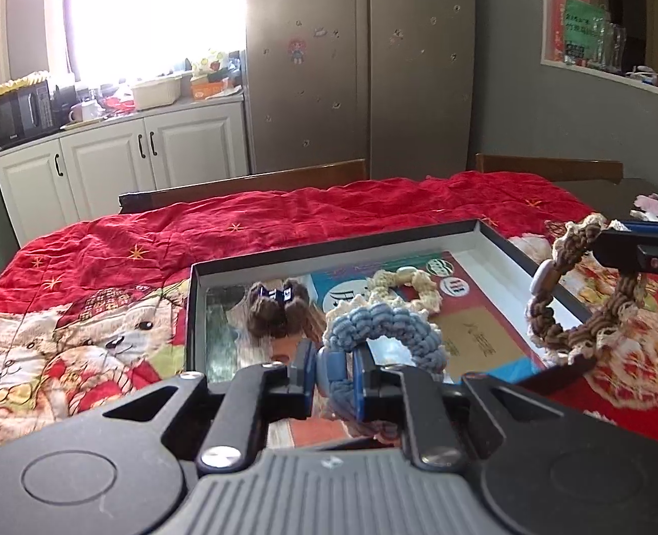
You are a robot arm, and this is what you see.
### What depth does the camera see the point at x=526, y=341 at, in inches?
About 11.5 in from the camera.

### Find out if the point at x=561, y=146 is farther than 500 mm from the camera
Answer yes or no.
Yes

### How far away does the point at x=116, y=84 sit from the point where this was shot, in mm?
Approximately 1588 mm.

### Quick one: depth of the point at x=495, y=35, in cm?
The point at x=495, y=35 sits about 121.6 cm away.

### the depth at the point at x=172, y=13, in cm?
155.4 cm or so.

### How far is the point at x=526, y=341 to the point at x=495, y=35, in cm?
Somewhere around 146.0 cm.

